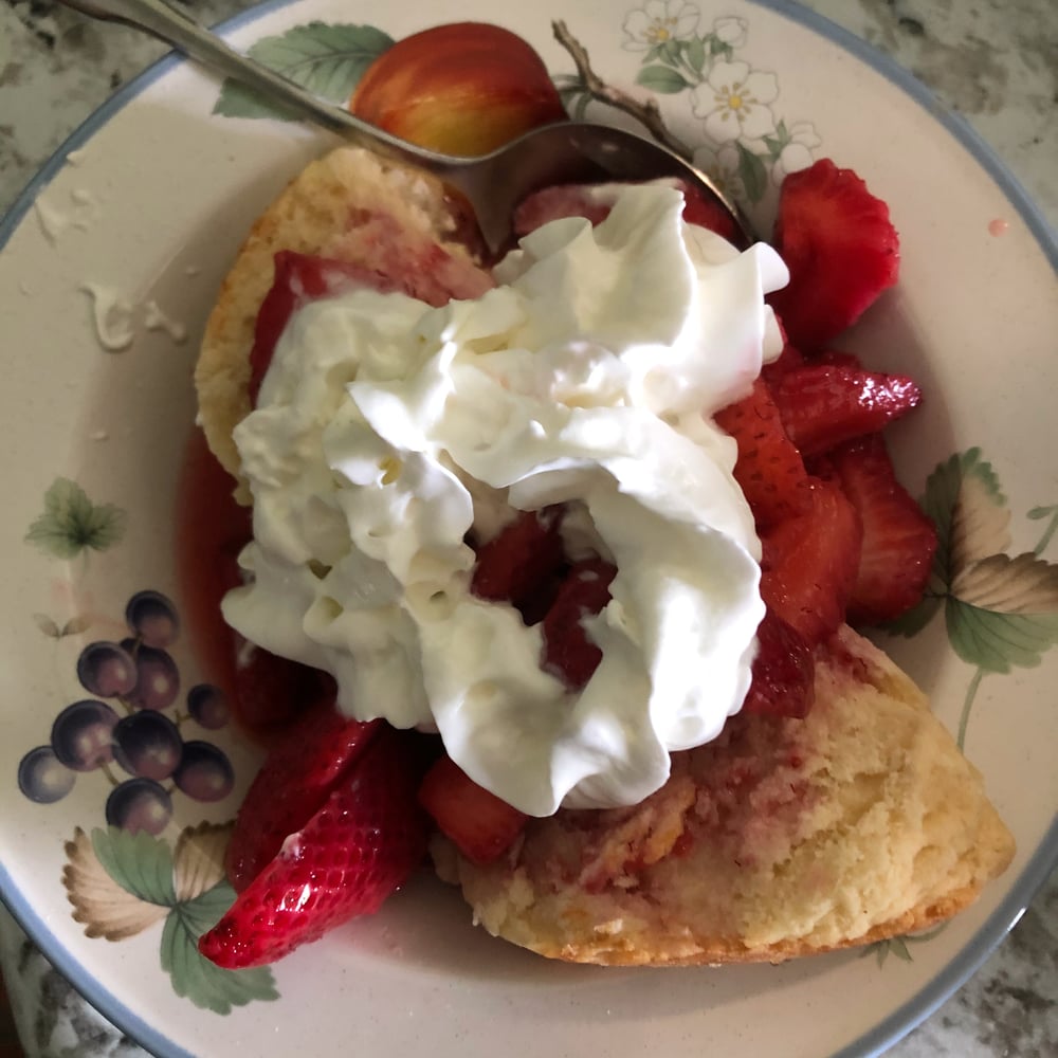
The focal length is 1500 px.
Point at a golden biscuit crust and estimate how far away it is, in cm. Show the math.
Pixel: (761, 840)
Endpoints: (477, 920), (977, 777)
Size in the image = √((977 − 477)² + (920 − 777)²) = 520 px
Physical size ≈ 10.1 cm
Depth = focal length × physical size / size in the image = 1500 × 10.1 / 520 = 29.1 cm
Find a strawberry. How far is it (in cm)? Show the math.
Pixel: (330, 862)
Endpoints: (226, 968), (419, 773)
Size in the image = √((419 − 226)² + (968 − 773)²) = 274 px
Physical size ≈ 5.5 cm
Depth = focal length × physical size / size in the image = 1500 × 5.5 / 274 = 30.1 cm
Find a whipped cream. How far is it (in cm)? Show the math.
Pixel: (498, 447)
Endpoints: (418, 726), (659, 184)
Size in the image = √((659 − 418)² + (726 − 184)²) = 593 px
Physical size ≈ 11.0 cm
Depth = focal length × physical size / size in the image = 1500 × 11.0 / 593 = 27.8 cm
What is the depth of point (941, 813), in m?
0.285
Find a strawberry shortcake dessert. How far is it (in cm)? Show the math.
Pixel: (577, 573)
Endpoints: (342, 148), (792, 954)
Size in the image = √((792 − 342)² + (954 − 148)²) = 923 px
Physical size ≈ 17.8 cm
Depth = focal length × physical size / size in the image = 1500 × 17.8 / 923 = 28.9 cm
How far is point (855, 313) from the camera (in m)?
0.328
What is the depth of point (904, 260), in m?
0.323
